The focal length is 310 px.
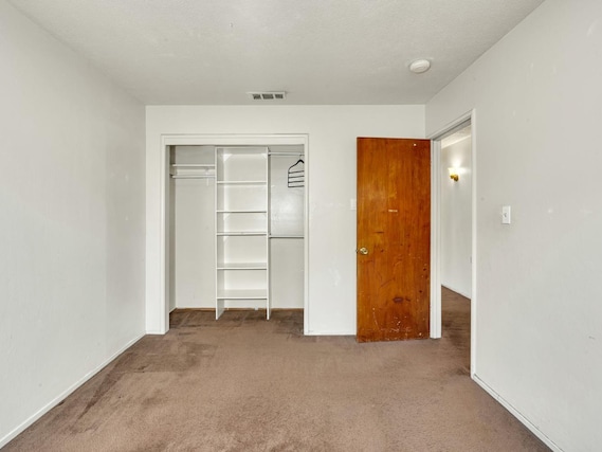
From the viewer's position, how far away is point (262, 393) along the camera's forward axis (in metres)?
2.17

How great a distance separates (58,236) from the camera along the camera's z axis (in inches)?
78.7

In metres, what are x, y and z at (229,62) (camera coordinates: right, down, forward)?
(-0.55, -1.23, 2.34)

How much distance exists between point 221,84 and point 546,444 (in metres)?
3.28

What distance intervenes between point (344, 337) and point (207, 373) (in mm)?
1428

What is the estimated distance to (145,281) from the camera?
10.5 feet

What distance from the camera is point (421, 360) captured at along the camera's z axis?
8.95 ft

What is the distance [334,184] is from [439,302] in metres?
1.61

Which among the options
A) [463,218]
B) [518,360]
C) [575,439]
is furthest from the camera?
[463,218]

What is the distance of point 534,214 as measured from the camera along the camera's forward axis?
6.05 feet

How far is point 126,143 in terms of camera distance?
2836 mm

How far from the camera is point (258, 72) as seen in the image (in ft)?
8.20

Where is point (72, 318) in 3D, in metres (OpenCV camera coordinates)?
(-1.60, 0.64, 2.12)

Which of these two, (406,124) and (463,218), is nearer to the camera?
(406,124)

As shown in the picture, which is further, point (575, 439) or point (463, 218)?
point (463, 218)

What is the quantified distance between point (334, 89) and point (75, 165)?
2186 mm

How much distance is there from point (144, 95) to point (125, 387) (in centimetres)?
254

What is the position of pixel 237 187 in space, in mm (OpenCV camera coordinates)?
(-835, -497, 4049)

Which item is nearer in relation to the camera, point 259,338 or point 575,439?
point 575,439

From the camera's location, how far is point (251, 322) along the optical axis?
365cm

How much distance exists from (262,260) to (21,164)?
2779 millimetres

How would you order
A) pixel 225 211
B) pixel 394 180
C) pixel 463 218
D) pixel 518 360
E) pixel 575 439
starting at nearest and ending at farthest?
pixel 575 439, pixel 518 360, pixel 394 180, pixel 225 211, pixel 463 218

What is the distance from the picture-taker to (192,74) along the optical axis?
8.22 ft
